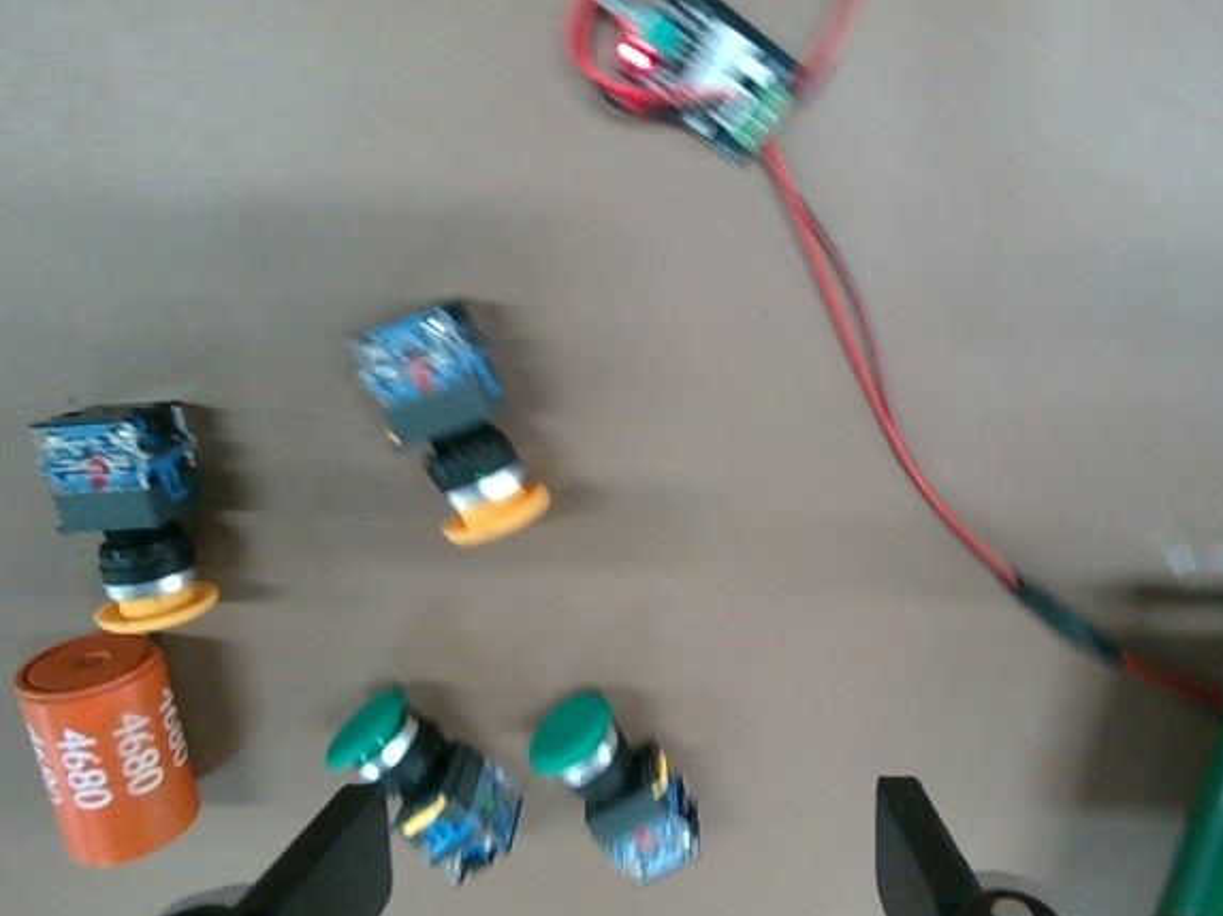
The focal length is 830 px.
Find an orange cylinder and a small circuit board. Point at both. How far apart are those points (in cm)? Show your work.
Orange cylinder: pixel (97, 699), depth ≈ 29.9 cm
Small circuit board: pixel (705, 54), depth ≈ 25.1 cm
Offset across the image ≈ 30.5 cm
Depth offset = 29.9 - 25.1 = 4.8 cm
Distance = sqrt(offset across the image^2 + depth offset^2) = sqrt(30.5^2 + 4.8^2) = 30.9 cm
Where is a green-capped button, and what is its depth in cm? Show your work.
Position in the image: (577, 727)
Opposite edges: (534, 769), (605, 698)
Size in pixels = sqrt((605 - 534)^2 + (769 - 698)^2) = 100 px
True size ≈ 3.8 cm
Depth = focal length * true size / size in pixels = 830 * 3.8 / 100 = 31.5 cm
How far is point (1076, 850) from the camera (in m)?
0.38
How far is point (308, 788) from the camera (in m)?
0.36
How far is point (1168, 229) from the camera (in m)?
0.28
